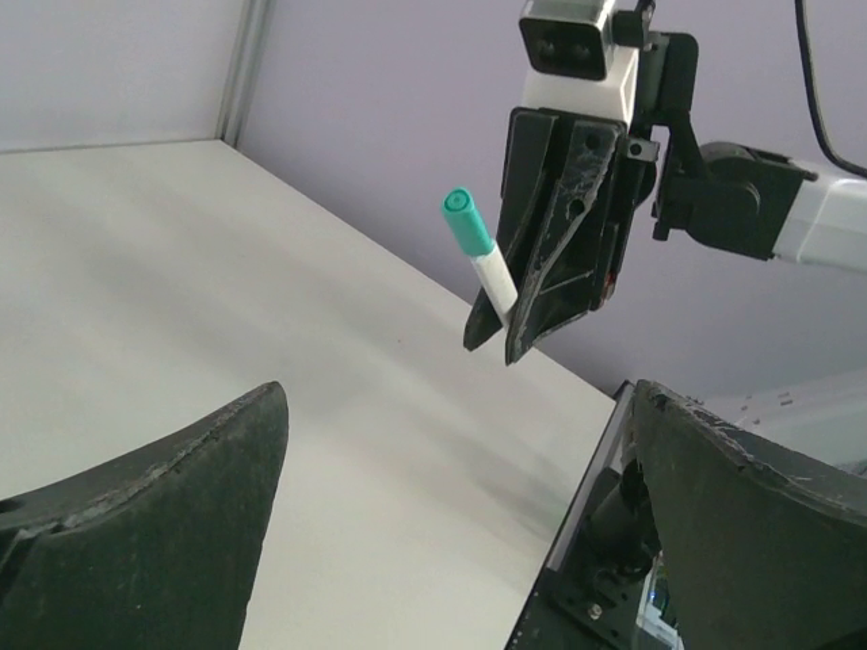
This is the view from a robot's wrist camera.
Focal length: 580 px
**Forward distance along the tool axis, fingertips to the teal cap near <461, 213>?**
Approx. 8.0 centimetres

